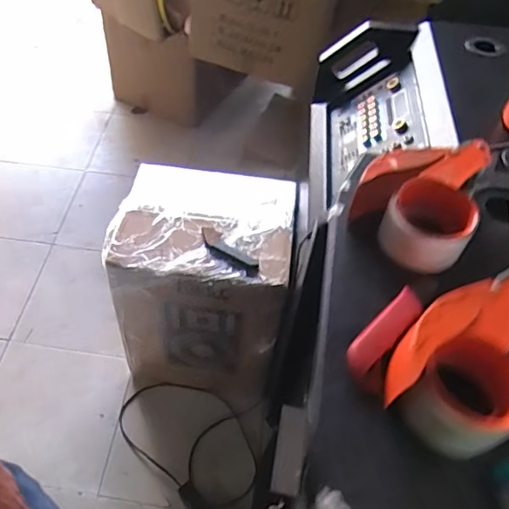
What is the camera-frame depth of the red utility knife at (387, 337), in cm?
48.2
